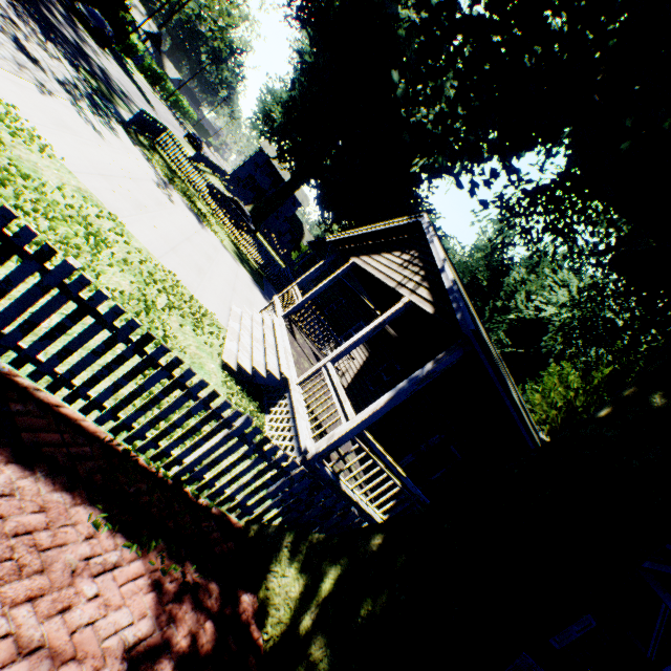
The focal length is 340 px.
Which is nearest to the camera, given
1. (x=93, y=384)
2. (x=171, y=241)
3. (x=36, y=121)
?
(x=93, y=384)

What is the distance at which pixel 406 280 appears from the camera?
28.9 ft

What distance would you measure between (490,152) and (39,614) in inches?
332

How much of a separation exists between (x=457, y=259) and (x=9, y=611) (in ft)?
188

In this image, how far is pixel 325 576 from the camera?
402cm

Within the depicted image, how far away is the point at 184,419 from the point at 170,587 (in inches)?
65.6

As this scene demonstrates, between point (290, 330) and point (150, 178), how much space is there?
8.61 m

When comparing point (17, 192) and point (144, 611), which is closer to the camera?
point (144, 611)

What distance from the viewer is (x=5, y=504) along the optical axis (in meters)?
2.67

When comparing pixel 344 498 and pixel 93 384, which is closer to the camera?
pixel 93 384

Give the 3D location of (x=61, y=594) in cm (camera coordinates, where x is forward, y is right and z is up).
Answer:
(260, -213, -201)

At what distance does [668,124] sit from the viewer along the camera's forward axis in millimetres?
8070

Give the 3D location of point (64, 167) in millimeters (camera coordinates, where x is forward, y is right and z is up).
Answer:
(7551, -6100, 3787)

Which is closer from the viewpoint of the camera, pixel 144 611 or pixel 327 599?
pixel 144 611

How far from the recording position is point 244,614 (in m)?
3.95

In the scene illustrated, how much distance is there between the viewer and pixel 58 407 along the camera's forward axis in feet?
11.8

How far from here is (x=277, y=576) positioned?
4.28 metres

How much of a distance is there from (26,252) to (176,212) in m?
12.3

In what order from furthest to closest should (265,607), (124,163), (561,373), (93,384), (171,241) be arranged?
(561,373), (124,163), (171,241), (265,607), (93,384)

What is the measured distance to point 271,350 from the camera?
30.9 feet

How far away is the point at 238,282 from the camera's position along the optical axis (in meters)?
15.4

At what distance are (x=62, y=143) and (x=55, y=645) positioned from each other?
10328mm

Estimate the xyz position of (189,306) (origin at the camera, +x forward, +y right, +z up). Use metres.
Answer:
(8.45, -3.68, 0.73)
